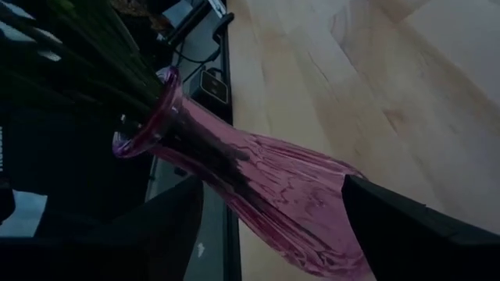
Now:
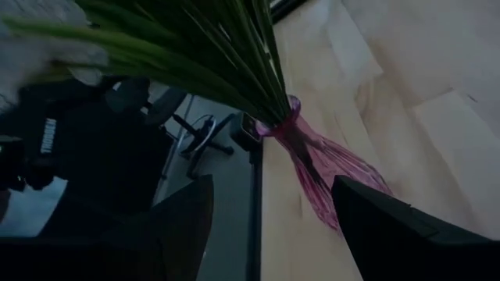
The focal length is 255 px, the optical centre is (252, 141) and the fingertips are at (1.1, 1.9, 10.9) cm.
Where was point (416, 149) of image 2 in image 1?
[416, 66]
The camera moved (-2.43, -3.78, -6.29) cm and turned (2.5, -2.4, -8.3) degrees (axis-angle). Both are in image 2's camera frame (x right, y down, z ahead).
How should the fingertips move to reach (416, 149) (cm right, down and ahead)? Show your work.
In image 1: (416, 66)
Lens distortion: small
Corrected for the turn = (416, 66) rotated by (-2.5, 2.4, 8.3) degrees = (438, 101)
Shift in y = 101 − 149 = -48 px
Pixels from centre = 101 − 141 = -40 px
Depth = (focal length × move down − pixels from centre × move ahead) / shift = (255 × (-3.78) − (-40) × (-6.29)) / (-48) = (-963.9 − 251.6) / (-48) = -1215.5 / (-48) = 25.3 cm
Right of the camera ≈ 16.5 cm
Down from the camera ≈ 0.8 cm
From the fingertips = (right, down, depth) − fingertips = (16.5, 0.8, 25.3) − (1.1, 1.9, 10.9) = (15.4, -1.1, 14.4) cm
Between the fingers? no
